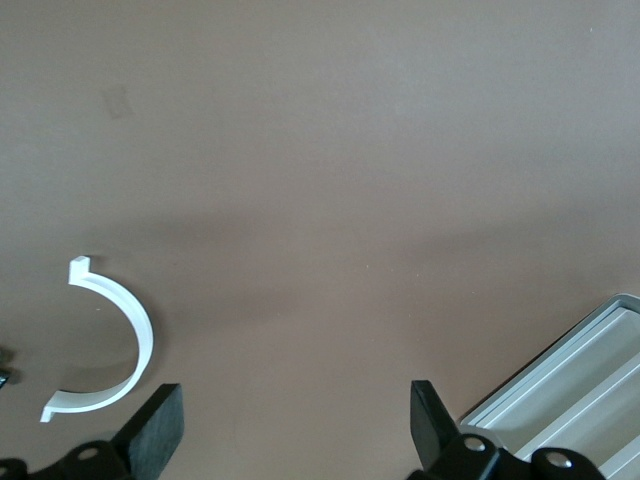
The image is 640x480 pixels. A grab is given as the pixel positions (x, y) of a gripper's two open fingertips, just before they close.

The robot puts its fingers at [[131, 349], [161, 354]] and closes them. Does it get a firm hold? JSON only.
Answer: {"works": true}

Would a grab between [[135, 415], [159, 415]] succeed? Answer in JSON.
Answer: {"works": false, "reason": "misses"}

